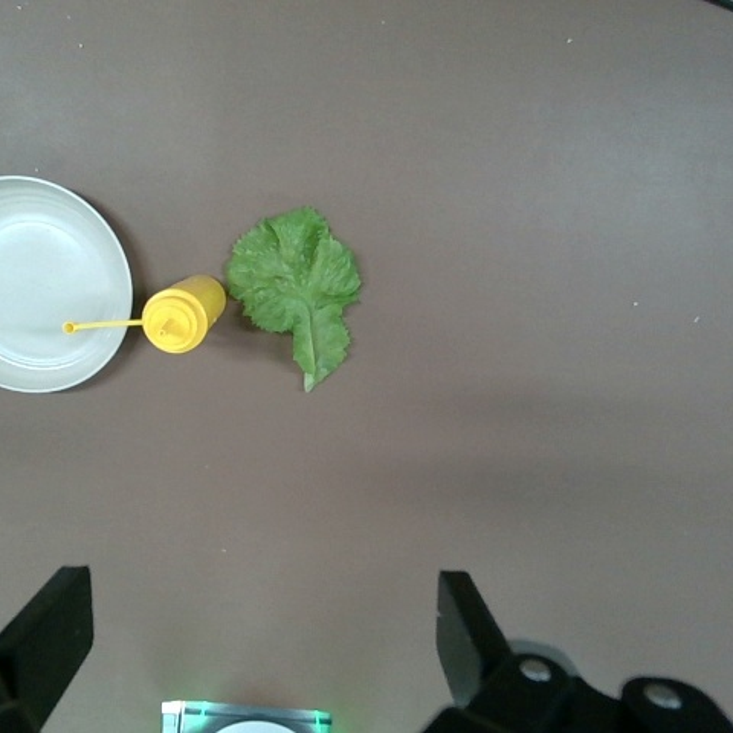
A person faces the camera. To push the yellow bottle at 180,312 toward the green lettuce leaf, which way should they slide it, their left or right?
left
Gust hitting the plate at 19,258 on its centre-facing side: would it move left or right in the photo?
left
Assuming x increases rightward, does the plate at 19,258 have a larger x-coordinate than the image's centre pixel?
no
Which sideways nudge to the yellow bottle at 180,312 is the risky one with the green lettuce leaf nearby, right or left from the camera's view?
right
